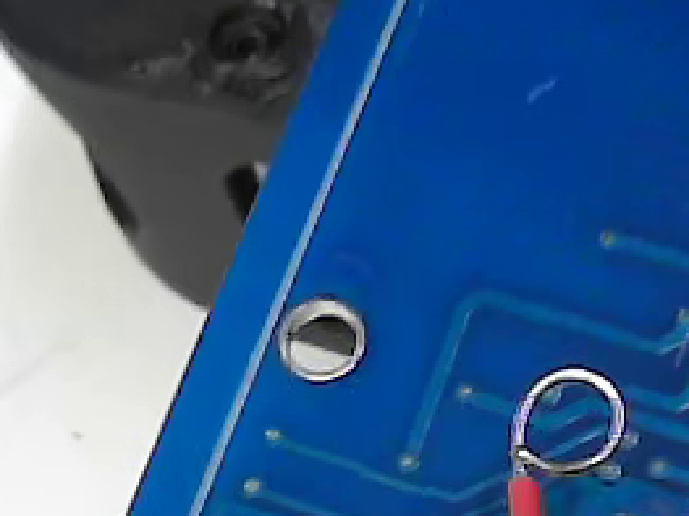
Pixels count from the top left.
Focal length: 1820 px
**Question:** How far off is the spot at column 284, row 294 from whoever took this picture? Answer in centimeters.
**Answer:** 17.4 centimeters

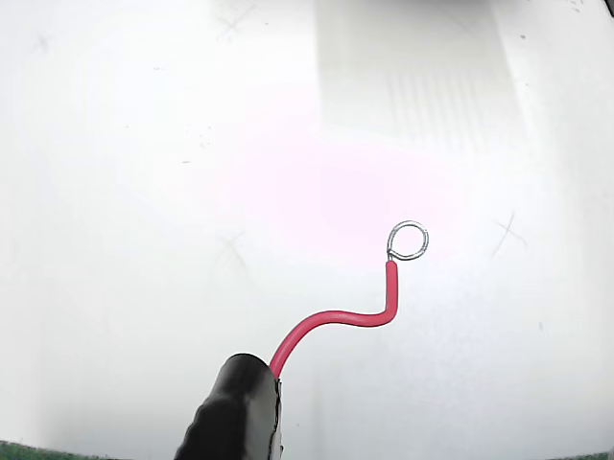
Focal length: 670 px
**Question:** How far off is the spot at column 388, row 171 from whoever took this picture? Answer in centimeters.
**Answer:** 26.5 centimeters

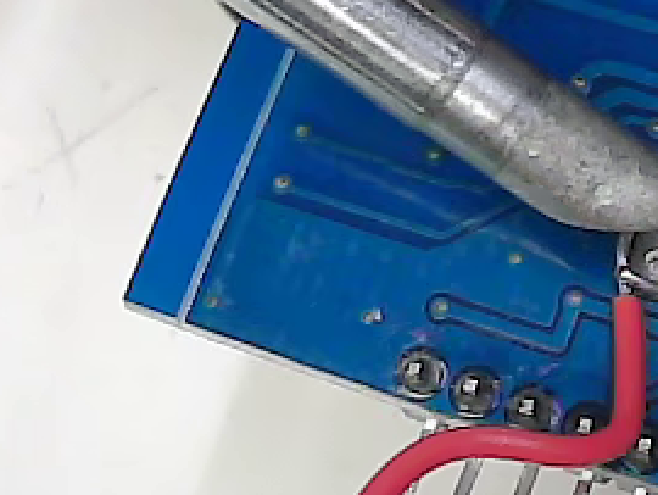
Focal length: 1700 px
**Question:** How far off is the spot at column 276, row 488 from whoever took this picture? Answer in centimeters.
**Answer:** 22.7 centimeters

